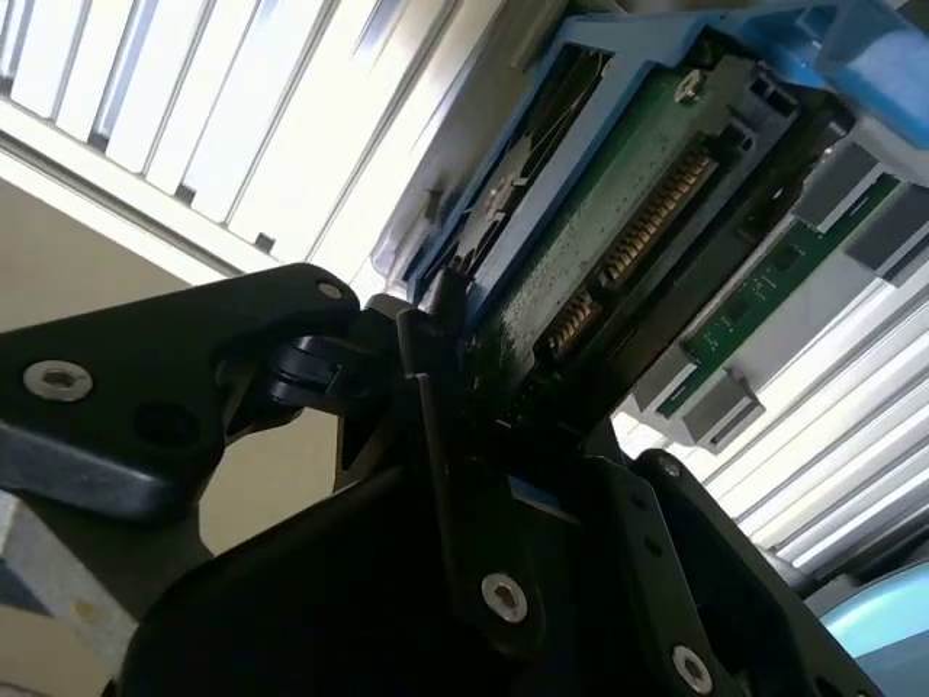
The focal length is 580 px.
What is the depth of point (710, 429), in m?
0.284
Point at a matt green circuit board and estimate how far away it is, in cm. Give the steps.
Pixel: (804, 247)
Edges: (752, 270), (783, 301)
Apparent span = sqrt((783 - 752)^2 + (301 - 270)^2) = 44 px
Real span: about 1.9 cm
Distance from the camera = focal length * real span / apparent span = 580 * 1.9 / 44 = 25.0 cm
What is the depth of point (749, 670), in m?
0.085
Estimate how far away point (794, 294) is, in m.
0.265
